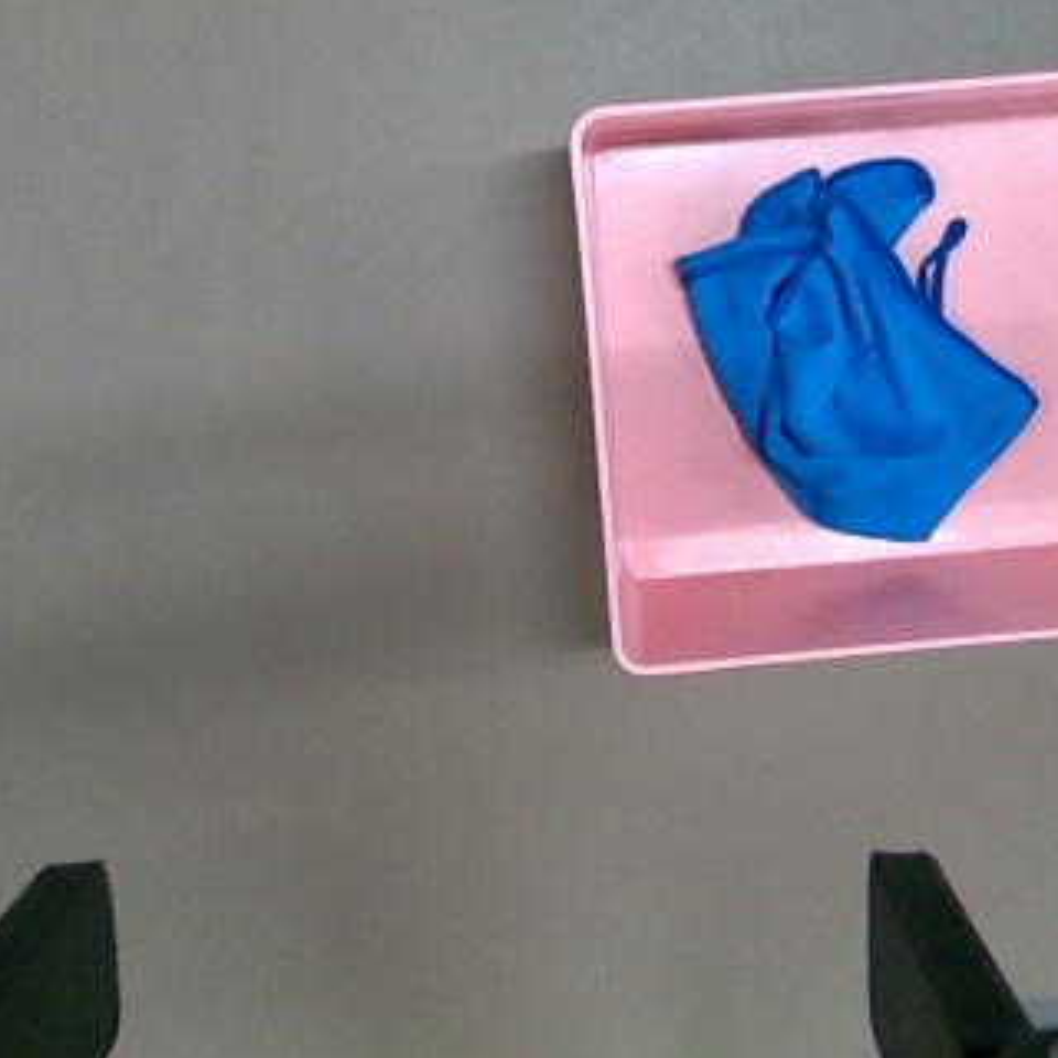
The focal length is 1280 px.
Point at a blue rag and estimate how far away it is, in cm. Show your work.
Location: (867, 401)
Edge pixels: (786, 178), (938, 520)
Apparent span = sqrt((938 - 786)^2 + (520 - 178)^2) = 374 px
Real span ≈ 18.1 cm
Depth = focal length * real span / apparent span = 1280 * 18.1 / 374 = 61.9 cm
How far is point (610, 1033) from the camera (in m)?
0.70
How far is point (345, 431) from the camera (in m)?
0.64
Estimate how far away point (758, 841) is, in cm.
68.1
